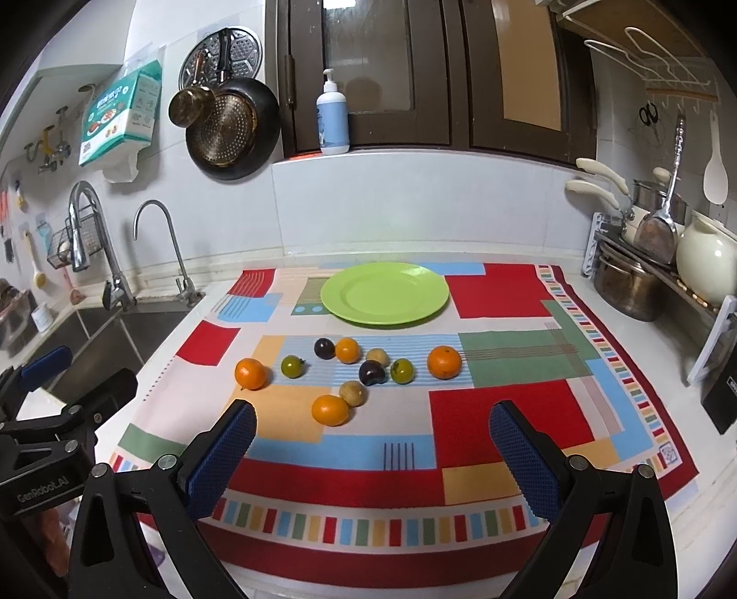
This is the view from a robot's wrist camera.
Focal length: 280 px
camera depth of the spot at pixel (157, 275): 61.7 cm
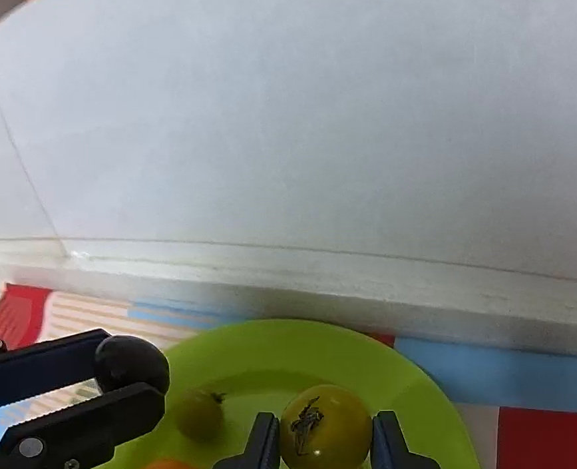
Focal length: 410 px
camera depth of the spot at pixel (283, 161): 20.6 cm
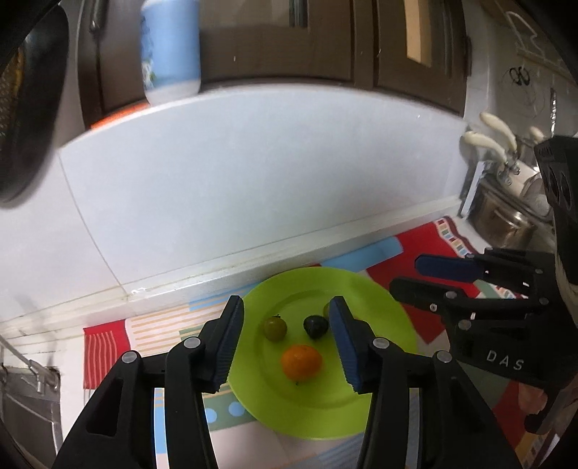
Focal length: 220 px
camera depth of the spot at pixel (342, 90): 20.9 cm
